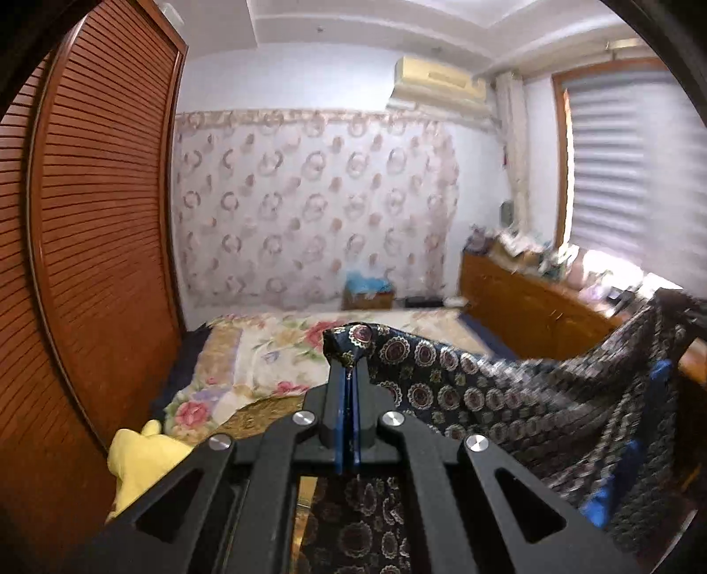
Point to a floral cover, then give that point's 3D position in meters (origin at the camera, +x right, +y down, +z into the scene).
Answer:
[274, 358], at (-0.314, 0.269, 1.067)

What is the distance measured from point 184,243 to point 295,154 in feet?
3.530

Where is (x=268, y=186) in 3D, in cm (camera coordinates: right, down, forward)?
(-59.7, -77.4, 180.0)

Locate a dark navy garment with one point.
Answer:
(508, 398)

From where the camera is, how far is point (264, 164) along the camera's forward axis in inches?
68.53

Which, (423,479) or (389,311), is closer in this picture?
(423,479)

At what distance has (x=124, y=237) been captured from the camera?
631 millimetres

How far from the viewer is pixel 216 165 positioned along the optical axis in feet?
5.429

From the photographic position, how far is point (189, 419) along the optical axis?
1.994 ft

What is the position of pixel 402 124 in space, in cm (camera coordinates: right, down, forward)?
(40.6, -131.8, 180.9)

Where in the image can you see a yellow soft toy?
(142, 459)

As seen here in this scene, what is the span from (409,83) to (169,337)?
2.216 m

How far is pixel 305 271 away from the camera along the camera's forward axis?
2063mm

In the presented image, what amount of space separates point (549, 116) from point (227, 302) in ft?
9.829

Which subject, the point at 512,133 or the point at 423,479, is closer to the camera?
the point at 423,479

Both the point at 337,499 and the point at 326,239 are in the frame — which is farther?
the point at 326,239

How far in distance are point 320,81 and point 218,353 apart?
1.964 m

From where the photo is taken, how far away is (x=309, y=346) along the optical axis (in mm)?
1175

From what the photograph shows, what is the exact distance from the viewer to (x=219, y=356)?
985mm

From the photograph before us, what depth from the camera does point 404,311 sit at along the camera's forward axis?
1574 millimetres
